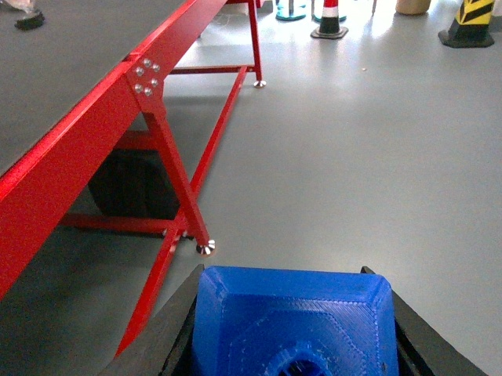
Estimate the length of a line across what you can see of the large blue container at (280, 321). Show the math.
Real span ≈ 4.4 cm
Edges: (195, 321), (394, 321)
Apparent span = 394 − 195 = 199 px
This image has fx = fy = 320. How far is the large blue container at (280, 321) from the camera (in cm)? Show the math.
Distance from the camera = focal length × real span ÷ apparent span = 320 × 4.4 ÷ 199 = 7.1 cm
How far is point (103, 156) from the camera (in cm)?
61.3
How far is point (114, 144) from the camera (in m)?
0.641
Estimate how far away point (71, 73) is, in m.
0.672
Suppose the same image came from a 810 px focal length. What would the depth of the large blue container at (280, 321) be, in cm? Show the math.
Distance from the camera = focal length × real span ÷ apparent span = 810 × 4.4 ÷ 199 = 17.9 cm
